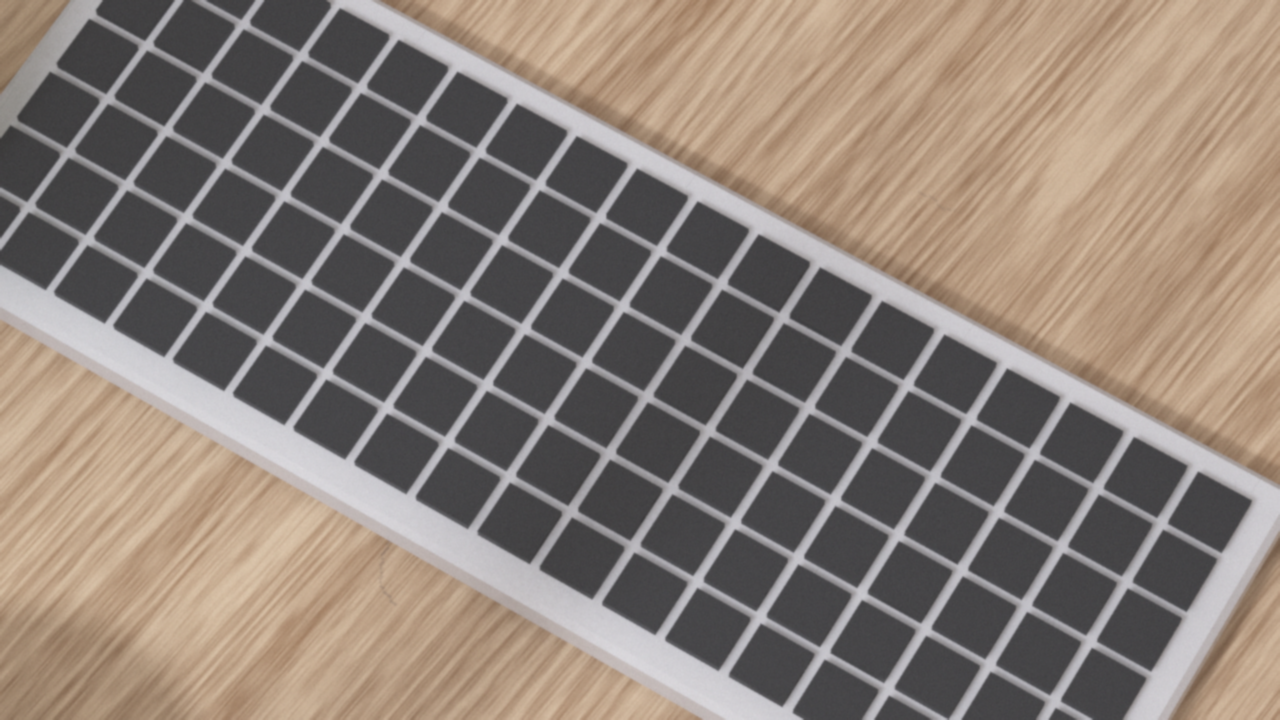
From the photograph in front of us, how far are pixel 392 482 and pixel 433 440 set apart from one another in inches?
0.62

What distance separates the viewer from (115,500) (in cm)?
119.7

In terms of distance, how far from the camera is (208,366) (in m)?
1.193

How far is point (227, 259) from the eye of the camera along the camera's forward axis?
120.6cm

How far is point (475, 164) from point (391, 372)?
0.065 m

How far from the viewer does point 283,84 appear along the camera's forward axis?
1.230 meters

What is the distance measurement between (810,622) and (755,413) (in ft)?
0.197

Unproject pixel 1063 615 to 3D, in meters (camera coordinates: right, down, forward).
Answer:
(0.109, 0.066, 1.162)

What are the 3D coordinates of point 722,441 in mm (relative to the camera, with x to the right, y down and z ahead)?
(22, 21, 1186)

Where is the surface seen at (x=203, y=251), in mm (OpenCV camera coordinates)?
(-116, -29, 1207)

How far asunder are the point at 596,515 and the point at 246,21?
0.578 feet

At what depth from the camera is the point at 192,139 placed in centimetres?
122.2

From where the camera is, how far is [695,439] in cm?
118.5

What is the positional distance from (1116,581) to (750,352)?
11.4 cm

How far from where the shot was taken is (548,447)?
1.183 m

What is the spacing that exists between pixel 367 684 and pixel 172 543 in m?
0.066

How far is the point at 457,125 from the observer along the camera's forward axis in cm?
122.1

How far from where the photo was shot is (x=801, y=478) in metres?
1.181

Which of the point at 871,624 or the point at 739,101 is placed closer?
the point at 871,624
